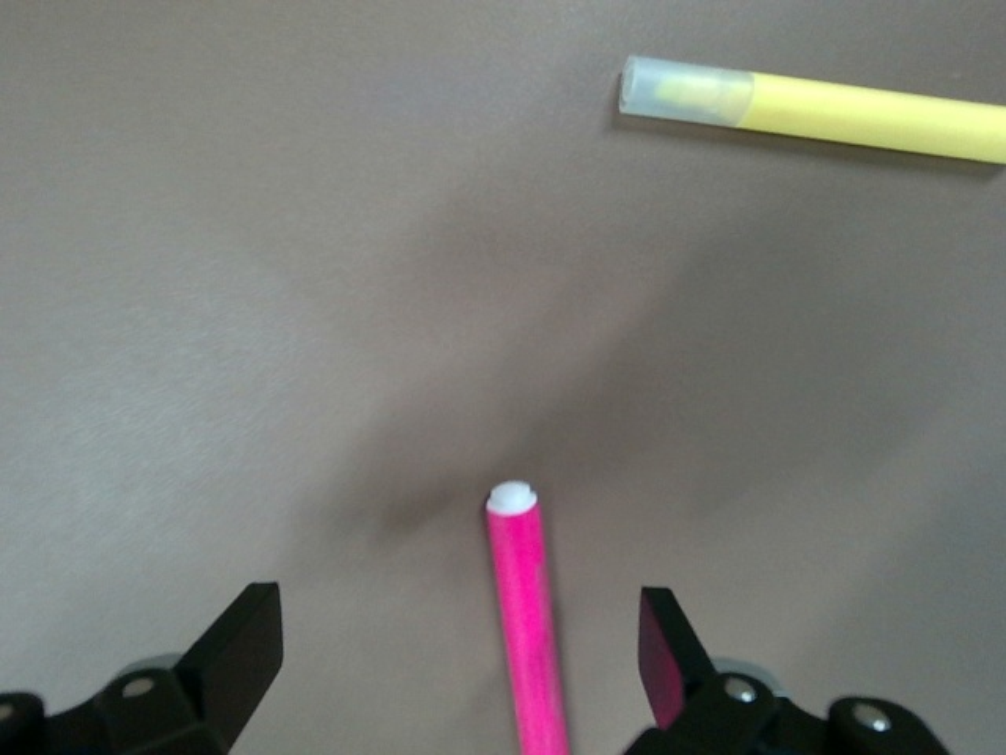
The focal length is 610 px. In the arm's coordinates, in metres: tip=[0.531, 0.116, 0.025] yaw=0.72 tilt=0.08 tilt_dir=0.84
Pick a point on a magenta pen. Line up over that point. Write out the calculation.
Magenta pen: at (525, 614)
Going straight down, the gripper lands at: (464, 555)
Gap right in the image ≈ 0.019 m
Gap up in the image ≈ -0.018 m
Image right, in the arm's axes = (cos(yaw), sin(yaw)) = (cos(0.72), sin(0.72)) = (0.752, 0.659)
Image up, in the arm's axes = (-sin(yaw), cos(yaw)) = (-0.659, 0.752)
Move = gap right * image right + gap up * image up = 0.019 * (0.752, 0.659) + (-0.018) * (-0.659, 0.752) = (0.026, -0.001) m
New position = tip + move = (0.531, 0.116) + (0.026, -0.001) = (0.557, 0.115) m
Length of the move = sqrt(0.026^2 + (-0.001)^2) = 0.026 m
Lined up already (within 0.02 m)? 0.026 >= 0.02, so no
